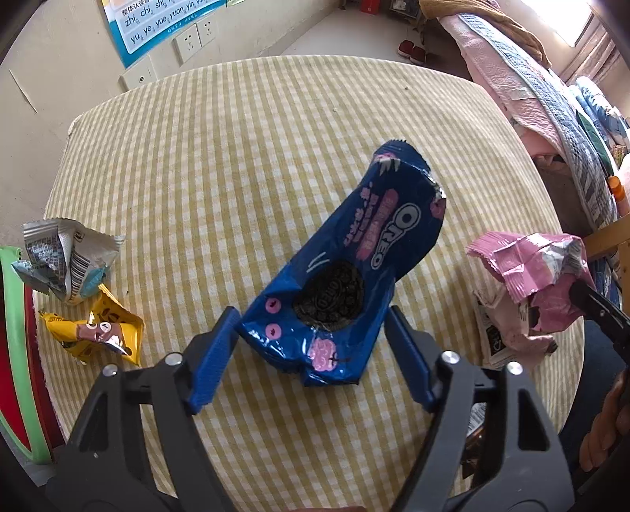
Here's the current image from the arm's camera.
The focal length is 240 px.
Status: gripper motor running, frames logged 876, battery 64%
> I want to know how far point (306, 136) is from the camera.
About 6.3 inches
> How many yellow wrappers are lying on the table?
Just one
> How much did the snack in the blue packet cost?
Can't tell from the photo
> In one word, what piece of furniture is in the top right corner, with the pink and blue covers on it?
Bed
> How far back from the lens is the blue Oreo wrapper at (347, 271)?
About 4.4 inches
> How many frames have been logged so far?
876 frames
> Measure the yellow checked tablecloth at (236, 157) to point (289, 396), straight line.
About 5.9 inches
